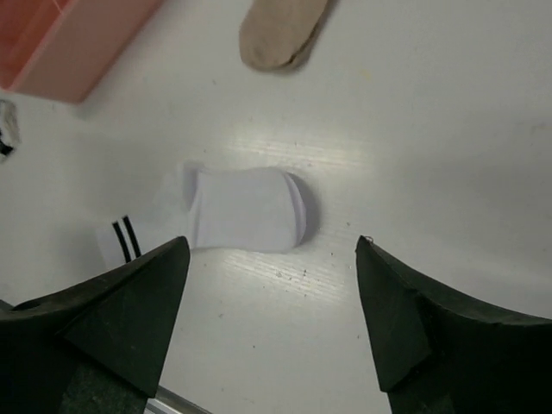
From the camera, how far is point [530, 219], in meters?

0.253m

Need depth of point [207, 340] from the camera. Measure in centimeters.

37.1cm

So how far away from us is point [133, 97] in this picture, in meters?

0.420m

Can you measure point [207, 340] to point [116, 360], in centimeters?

30.8cm

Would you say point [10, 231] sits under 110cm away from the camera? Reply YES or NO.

YES

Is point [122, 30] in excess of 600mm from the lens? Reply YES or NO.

NO

